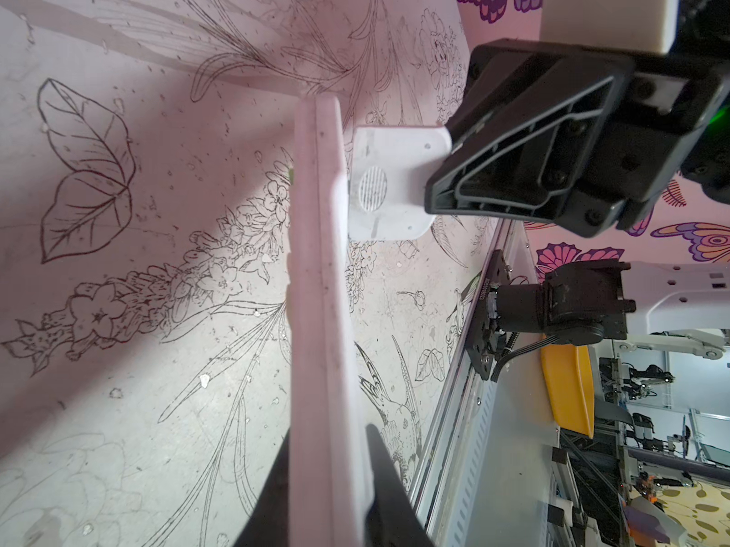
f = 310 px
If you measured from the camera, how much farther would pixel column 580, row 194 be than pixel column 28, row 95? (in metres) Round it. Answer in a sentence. From the camera, pixel column 580, row 194 is more distant than pixel column 28, row 95 by 0.06 m.
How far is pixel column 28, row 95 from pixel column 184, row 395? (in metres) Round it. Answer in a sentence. The actual distance between pixel column 28, row 95 and pixel column 184, row 395 is close to 0.13 m.
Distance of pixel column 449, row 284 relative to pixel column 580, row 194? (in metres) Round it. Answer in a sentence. The Euclidean distance from pixel column 580, row 194 to pixel column 449, row 284 measures 0.24 m.
